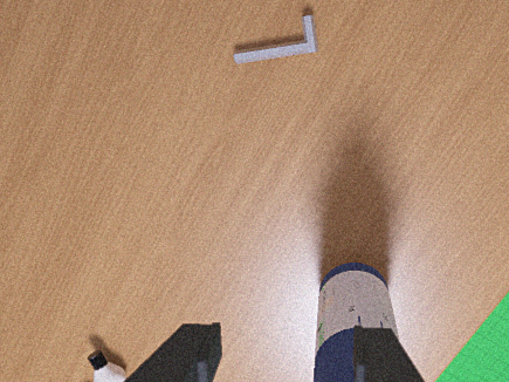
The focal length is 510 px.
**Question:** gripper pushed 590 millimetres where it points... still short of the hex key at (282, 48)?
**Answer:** No.

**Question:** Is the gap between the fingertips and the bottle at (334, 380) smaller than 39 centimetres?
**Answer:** Yes.

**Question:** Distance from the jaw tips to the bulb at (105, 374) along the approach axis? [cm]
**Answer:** 23.0 centimetres.

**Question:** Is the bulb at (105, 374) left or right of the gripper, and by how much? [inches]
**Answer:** 6.7 inches left.

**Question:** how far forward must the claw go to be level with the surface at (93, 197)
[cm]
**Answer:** 25.0 centimetres.

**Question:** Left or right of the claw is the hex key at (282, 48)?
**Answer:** Left.

